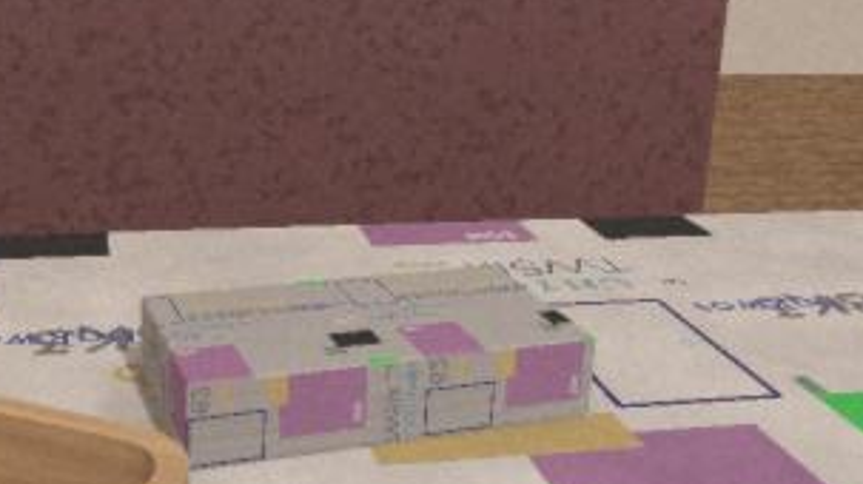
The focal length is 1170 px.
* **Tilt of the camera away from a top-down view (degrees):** 72
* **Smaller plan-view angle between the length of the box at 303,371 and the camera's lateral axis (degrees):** 24
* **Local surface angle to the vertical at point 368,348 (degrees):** 89
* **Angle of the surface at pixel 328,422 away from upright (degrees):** 0
